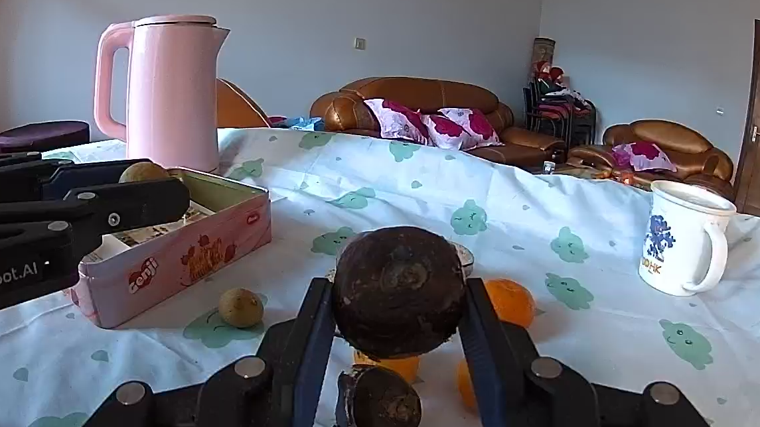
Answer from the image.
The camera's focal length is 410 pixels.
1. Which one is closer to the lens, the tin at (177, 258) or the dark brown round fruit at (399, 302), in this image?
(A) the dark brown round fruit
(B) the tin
A
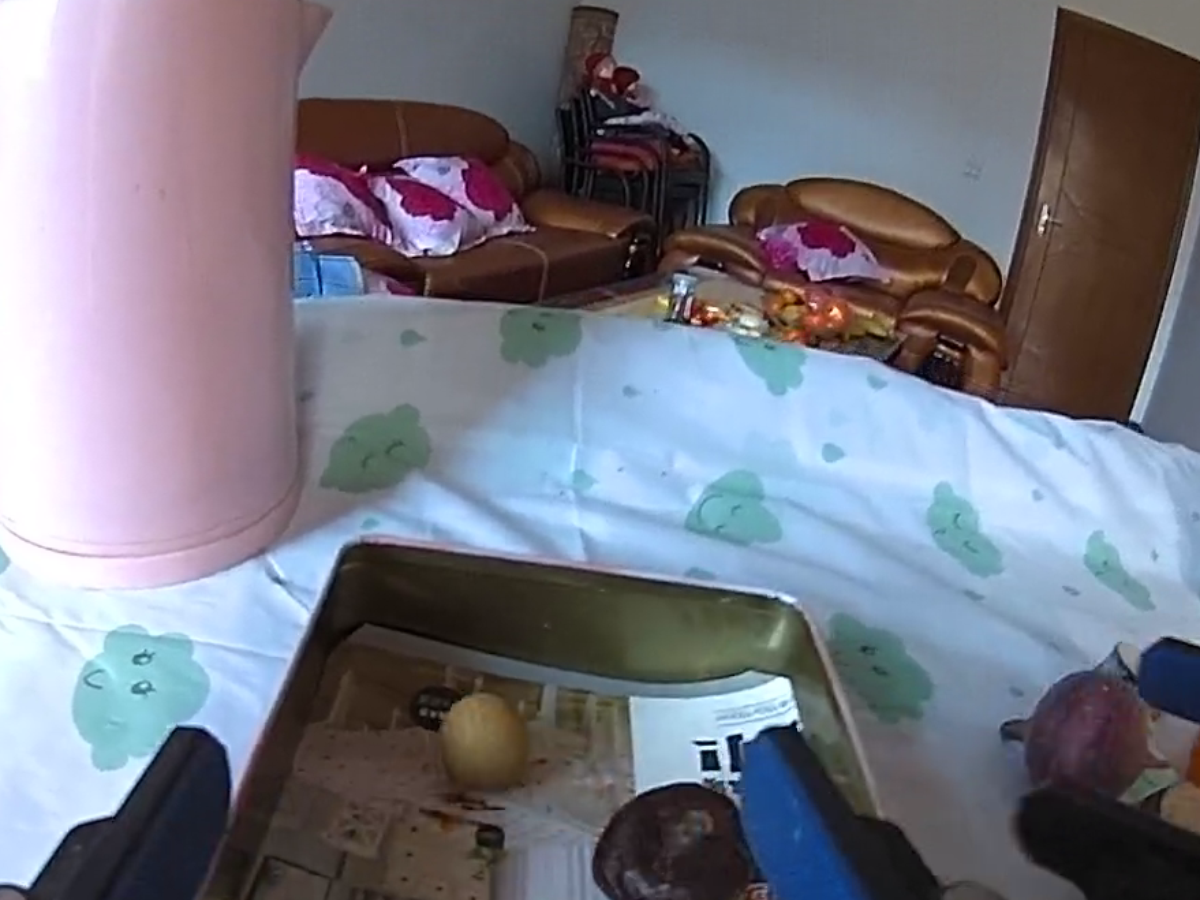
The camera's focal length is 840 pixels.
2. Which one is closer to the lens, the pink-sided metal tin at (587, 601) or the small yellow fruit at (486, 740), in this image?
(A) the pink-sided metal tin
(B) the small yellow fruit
B
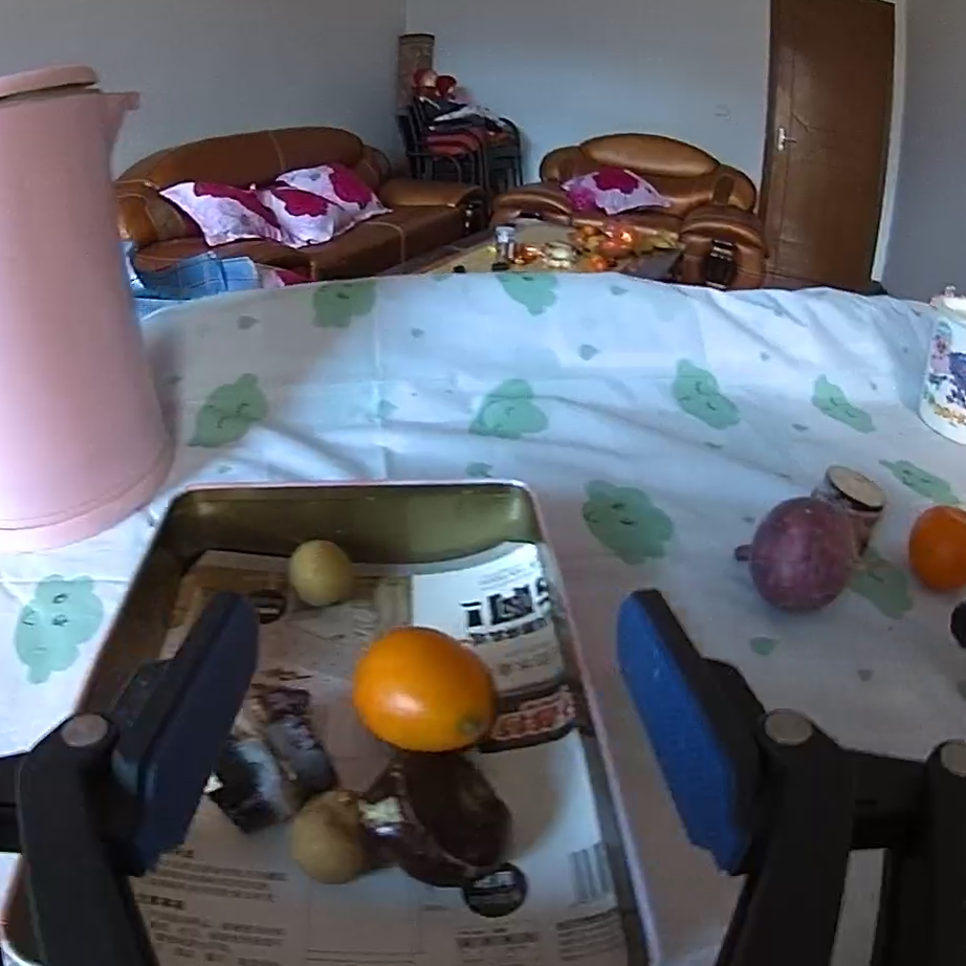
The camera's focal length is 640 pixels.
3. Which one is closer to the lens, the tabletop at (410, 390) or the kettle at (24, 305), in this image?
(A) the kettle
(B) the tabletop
A
